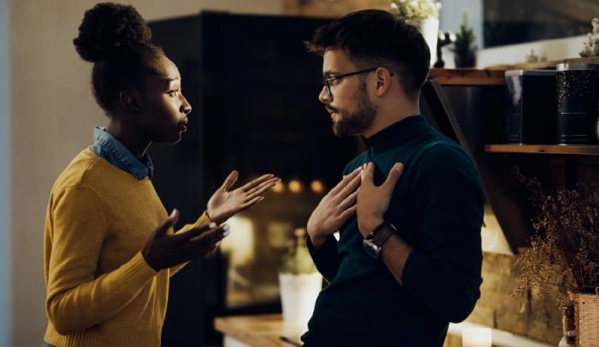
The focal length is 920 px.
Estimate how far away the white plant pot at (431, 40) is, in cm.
284.4
